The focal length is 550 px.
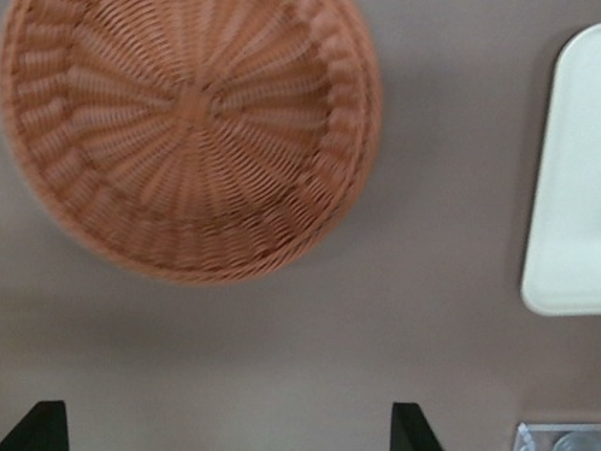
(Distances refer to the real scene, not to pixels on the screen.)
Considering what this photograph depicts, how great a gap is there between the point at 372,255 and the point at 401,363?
13.3 cm

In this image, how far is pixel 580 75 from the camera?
0.457m

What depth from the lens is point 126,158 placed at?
1.551ft

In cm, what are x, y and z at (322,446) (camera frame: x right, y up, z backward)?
(2.5, -25.3, -62.8)

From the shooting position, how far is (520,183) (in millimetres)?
497

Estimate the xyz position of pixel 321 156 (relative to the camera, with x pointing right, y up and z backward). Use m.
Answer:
(0.017, 0.057, -0.462)

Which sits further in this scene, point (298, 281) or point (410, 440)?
point (298, 281)

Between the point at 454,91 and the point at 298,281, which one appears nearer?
the point at 454,91

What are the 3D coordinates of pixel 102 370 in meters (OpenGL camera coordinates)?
(-0.215, -0.158, -0.583)

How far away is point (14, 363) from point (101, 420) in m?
0.115

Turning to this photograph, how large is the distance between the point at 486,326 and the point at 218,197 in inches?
11.74

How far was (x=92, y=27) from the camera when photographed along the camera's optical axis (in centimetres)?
42.9

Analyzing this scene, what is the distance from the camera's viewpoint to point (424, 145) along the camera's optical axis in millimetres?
482

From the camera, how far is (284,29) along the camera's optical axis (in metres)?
0.428

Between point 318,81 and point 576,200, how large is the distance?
25.7 cm

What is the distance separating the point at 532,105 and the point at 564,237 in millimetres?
131

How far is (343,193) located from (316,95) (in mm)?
83

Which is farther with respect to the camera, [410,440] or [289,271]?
[289,271]

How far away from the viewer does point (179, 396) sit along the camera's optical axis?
0.597 m

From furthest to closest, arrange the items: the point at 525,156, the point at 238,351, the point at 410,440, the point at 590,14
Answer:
the point at 238,351, the point at 525,156, the point at 590,14, the point at 410,440

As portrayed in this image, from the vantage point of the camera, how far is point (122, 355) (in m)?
0.574

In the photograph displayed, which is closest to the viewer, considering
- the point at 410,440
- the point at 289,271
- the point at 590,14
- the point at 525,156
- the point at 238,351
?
the point at 410,440

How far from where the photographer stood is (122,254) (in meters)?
0.467
